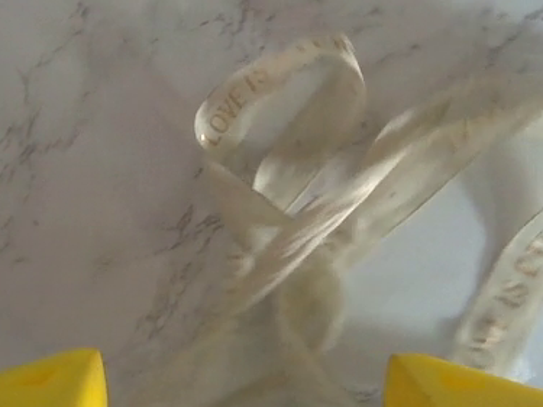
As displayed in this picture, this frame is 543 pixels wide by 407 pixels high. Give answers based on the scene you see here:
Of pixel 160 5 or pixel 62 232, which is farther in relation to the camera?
pixel 62 232

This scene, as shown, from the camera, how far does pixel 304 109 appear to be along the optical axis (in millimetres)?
261

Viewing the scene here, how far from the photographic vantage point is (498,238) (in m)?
0.25

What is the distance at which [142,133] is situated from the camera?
27.9 cm

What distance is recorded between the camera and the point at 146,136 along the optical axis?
0.28 metres

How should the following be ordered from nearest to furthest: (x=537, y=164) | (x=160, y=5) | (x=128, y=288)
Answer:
(x=537, y=164)
(x=160, y=5)
(x=128, y=288)

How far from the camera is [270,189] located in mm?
269

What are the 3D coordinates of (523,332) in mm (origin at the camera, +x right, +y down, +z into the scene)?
(108, 55, 255)

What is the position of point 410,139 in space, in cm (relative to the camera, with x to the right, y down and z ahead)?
(6.1, -2.8, 25.3)

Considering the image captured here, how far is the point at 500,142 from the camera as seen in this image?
24.6 centimetres

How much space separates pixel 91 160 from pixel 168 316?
8.8 cm

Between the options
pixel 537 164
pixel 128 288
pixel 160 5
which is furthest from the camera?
pixel 128 288

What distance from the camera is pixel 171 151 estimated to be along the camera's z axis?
0.28m

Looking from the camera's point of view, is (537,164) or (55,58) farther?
(55,58)

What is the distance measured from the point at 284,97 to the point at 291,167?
0.03 metres

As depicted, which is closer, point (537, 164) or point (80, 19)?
point (537, 164)

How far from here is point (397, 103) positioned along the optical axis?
0.829 ft

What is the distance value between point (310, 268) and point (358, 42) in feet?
0.35

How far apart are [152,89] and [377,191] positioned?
11.8 centimetres

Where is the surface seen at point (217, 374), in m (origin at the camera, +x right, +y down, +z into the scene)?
(-0.027, 0.084, 0.288)

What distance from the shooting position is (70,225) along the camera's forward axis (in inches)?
11.58

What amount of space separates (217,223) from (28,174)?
107mm
